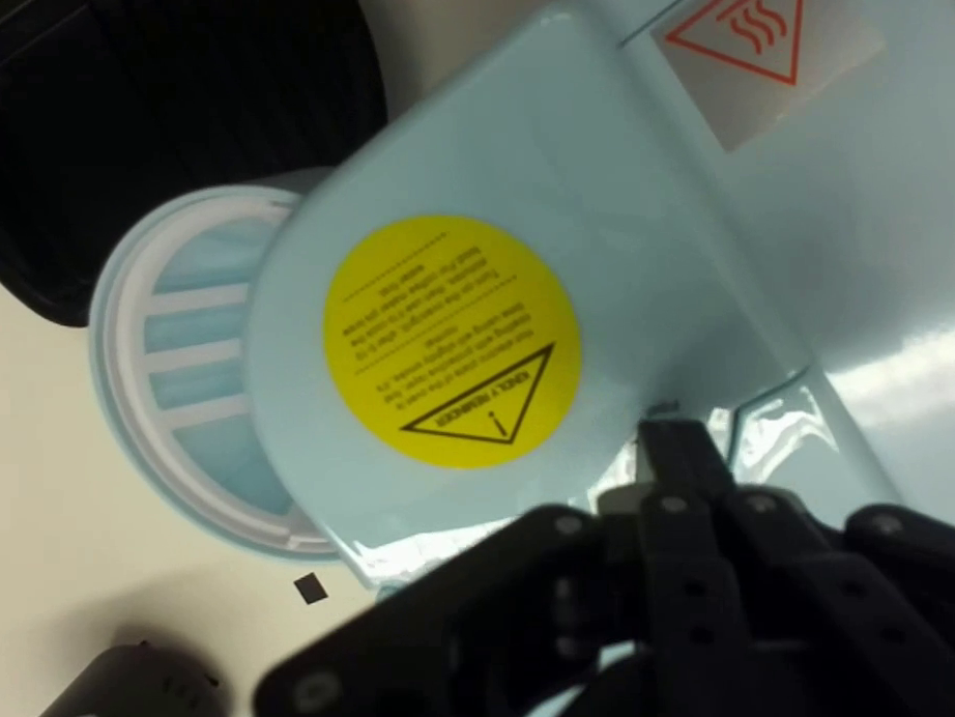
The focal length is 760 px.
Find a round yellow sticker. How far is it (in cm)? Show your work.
Pixel: (447, 319)
Opposite edges: (324, 341), (579, 341)
Span in pixels = 579 - 324 = 255 px
True span ~ 6.4 cm
Depth = focal length * true span / span in pixels = 760 * 6.4 / 255 = 19.1 cm
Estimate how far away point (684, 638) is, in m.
0.09
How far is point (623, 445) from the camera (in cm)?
18.4
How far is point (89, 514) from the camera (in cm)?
50.6
